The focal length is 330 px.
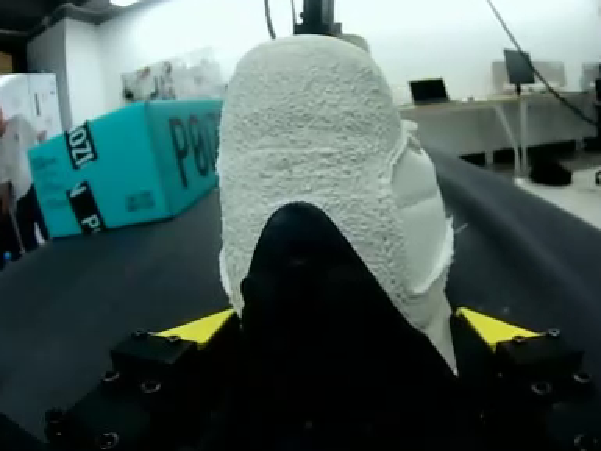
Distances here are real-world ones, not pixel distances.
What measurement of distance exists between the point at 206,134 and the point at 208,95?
8.365 feet

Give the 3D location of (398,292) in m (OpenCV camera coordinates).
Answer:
(0.026, 0.019, 0.086)

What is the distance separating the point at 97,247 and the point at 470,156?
11.492 feet

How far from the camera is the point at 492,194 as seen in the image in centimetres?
27.3

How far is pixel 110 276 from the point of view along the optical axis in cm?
26.9

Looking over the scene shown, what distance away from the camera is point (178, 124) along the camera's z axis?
45.2cm

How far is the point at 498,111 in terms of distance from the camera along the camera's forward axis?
255.2 centimetres

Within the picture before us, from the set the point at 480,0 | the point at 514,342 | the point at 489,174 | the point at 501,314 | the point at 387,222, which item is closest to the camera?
the point at 514,342

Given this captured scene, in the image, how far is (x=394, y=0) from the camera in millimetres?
2587

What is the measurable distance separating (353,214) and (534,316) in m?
0.106

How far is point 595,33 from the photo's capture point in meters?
2.282

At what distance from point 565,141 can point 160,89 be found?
4.612 m

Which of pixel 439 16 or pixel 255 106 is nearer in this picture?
pixel 255 106

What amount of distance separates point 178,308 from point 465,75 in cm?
345.0

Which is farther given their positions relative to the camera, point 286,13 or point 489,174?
point 286,13

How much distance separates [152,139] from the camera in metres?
0.383

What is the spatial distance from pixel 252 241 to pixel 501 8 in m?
3.893

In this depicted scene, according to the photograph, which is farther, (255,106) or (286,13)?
(286,13)

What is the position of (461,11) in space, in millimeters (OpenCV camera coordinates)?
(1573, -2167, 2531)

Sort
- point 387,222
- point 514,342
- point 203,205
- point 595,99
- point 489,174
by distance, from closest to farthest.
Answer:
point 514,342, point 387,222, point 489,174, point 203,205, point 595,99

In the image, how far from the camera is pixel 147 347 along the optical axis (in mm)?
74

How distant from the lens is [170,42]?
2913 mm

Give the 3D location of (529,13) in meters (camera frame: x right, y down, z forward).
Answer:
(2.458, -2.324, 2.398)
